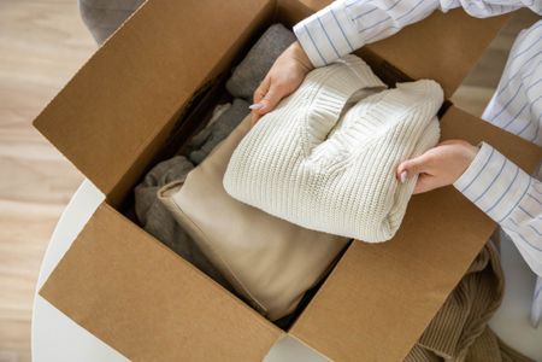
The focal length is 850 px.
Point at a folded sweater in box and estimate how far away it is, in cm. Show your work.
Location: (337, 152)
Endpoints: (236, 198), (441, 101)
Size in the image = √((441 - 236)² + (198 - 101)²) = 227 px
Real size ≈ 30.6 cm
Distance from the camera = focal length · real size / size in the image = 850 · 30.6 / 227 = 114.6 cm
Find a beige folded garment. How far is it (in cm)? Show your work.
Location: (249, 235)
Endpoints: (187, 177), (305, 291)
Size in the image = √((305 - 187)² + (291 - 177)²) = 164 px
Real size ≈ 23.3 cm
Distance from the camera = focal length · real size / size in the image = 850 · 23.3 / 164 = 120.8 cm
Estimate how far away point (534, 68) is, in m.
1.267
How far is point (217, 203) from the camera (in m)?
1.210
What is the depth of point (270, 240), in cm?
120.9
